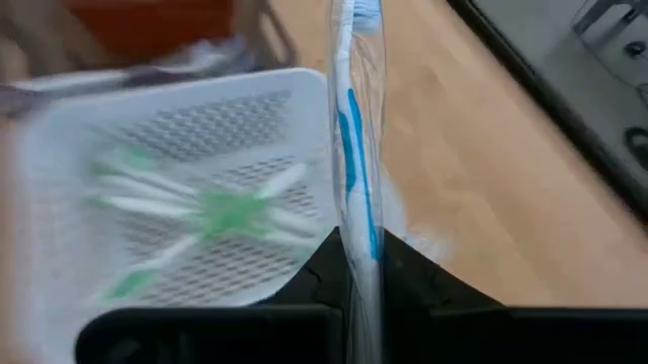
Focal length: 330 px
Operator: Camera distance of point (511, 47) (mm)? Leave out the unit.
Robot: 429
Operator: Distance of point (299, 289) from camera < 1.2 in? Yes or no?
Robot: No
